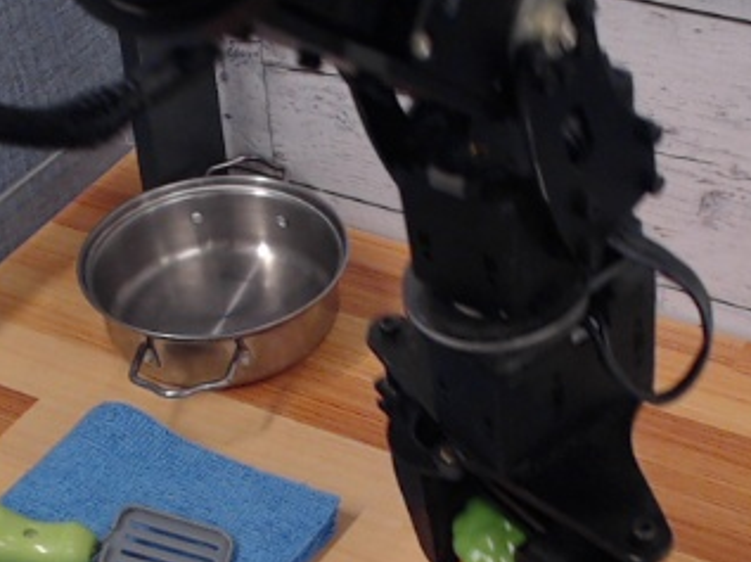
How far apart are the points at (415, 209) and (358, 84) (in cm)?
2.7
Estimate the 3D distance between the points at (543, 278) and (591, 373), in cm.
3.6
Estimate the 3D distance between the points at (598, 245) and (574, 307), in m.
0.014
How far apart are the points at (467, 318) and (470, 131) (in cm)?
3.8
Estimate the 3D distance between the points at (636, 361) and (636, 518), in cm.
3.9
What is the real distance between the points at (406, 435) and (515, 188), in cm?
10.3
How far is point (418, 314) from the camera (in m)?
0.298
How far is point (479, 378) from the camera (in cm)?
30.8
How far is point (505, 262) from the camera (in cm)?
27.9
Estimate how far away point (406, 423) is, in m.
0.361
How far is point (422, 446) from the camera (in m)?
0.359
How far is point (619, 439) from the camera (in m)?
0.329
